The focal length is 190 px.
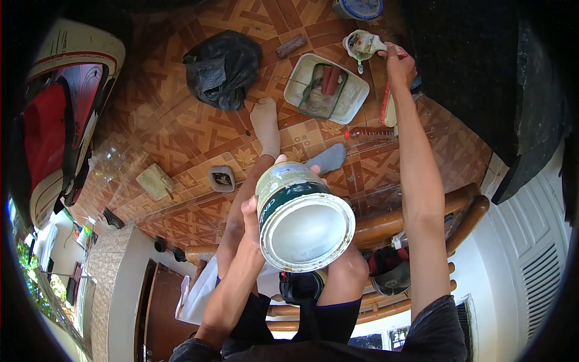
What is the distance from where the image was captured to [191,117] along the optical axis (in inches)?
25.33

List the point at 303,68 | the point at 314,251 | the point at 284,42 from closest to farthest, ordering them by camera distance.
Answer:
the point at 314,251 → the point at 284,42 → the point at 303,68

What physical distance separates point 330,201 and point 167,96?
0.744 meters

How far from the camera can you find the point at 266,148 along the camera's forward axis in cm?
68.6

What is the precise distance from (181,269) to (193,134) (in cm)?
144.5

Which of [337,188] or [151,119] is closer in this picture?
[151,119]

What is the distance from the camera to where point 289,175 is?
0.771 ft

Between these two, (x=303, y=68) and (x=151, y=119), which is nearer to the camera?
(x=303, y=68)

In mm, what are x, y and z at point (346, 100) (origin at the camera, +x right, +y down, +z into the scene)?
(198, -296, 633)

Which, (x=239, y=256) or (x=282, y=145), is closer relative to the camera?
(x=239, y=256)

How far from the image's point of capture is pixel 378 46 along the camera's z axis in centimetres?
34.5

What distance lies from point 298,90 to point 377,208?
836 mm

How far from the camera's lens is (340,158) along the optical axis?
2.485ft

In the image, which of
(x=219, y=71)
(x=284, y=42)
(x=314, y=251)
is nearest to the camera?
(x=314, y=251)

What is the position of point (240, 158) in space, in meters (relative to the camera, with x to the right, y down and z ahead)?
(-0.239, -0.096, 0.804)

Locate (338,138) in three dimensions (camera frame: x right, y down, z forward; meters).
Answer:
(0.186, -0.171, 0.753)

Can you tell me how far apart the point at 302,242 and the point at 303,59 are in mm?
556

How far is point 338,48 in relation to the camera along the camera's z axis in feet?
1.618

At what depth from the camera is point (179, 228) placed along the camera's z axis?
1.138 meters

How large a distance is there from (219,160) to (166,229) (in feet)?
2.854

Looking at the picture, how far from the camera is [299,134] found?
73.8 centimetres

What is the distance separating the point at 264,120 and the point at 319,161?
0.887ft

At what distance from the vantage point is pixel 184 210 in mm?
1000
